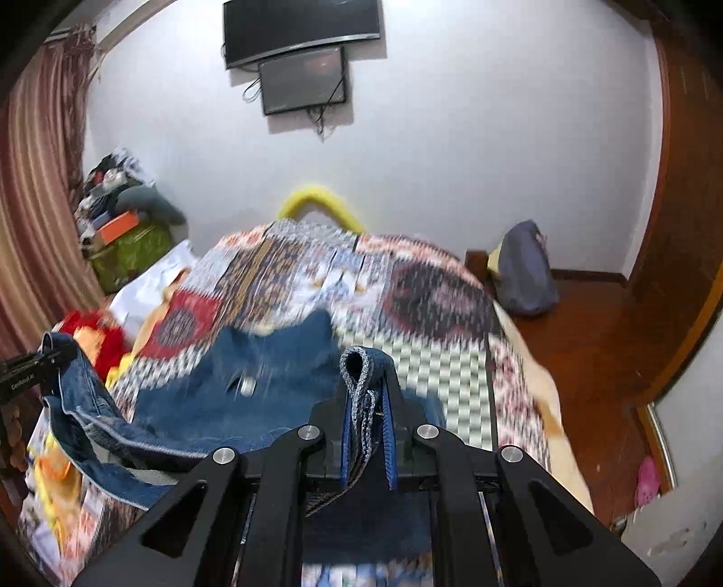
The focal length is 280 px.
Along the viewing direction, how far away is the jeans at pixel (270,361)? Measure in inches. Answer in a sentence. That's 13.8 inches.
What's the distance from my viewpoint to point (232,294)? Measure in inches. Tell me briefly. Roughly 22.4 inches from the viewpoint.
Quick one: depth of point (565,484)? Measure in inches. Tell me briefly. Roughly 8.2 inches.
